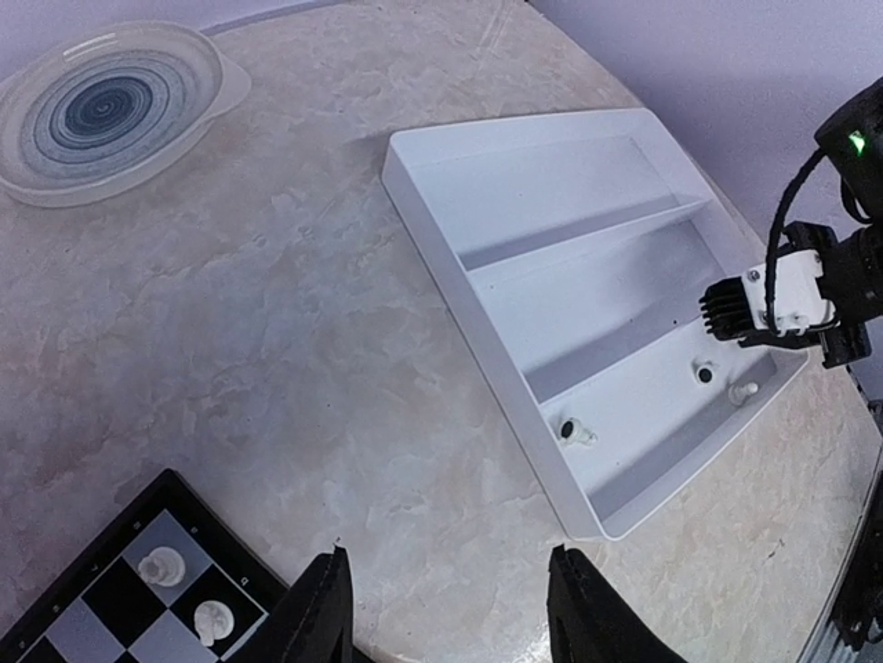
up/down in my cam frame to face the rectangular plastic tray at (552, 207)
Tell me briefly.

Up in the wrist-cam view.

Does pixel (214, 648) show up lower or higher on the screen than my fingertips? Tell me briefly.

In the image, pixel (214, 648) appears lower than the fingertips.

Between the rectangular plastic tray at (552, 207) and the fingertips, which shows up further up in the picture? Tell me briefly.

The rectangular plastic tray at (552, 207) is further up in the picture.

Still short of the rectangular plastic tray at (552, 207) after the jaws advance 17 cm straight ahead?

yes

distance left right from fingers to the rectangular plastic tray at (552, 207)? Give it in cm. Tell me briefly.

Around 8.1 cm right.

